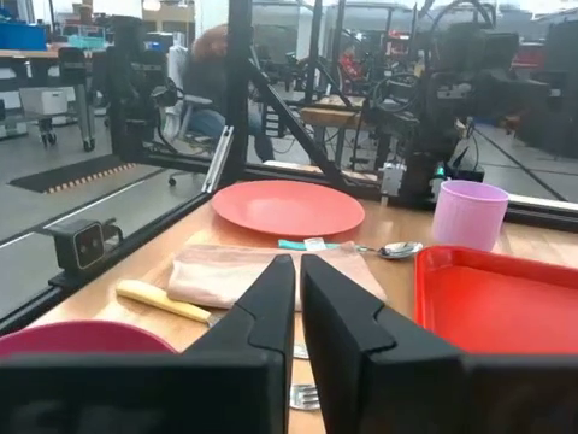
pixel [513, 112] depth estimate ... 20.1 in
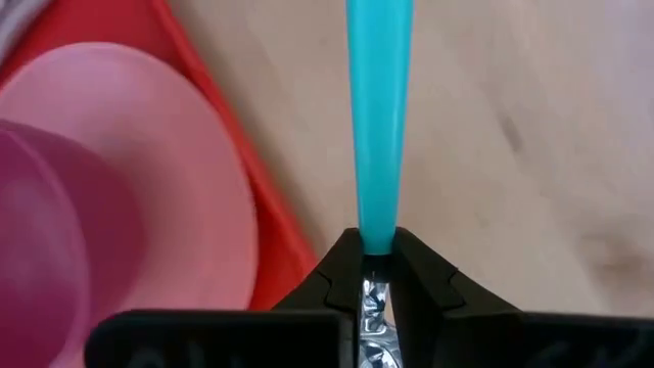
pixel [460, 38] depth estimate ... 6.9 in
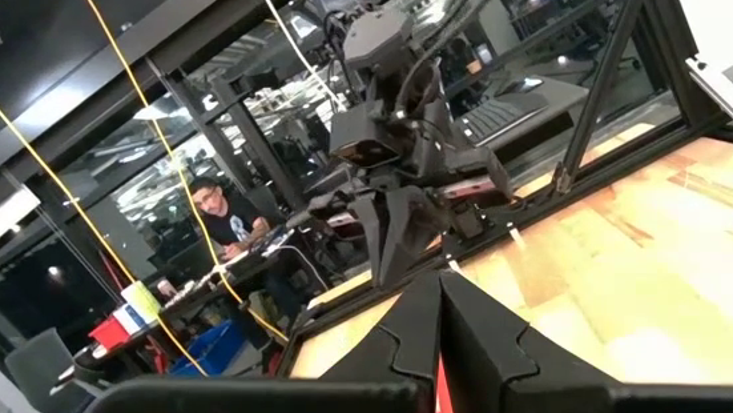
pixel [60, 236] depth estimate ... 137.9 in
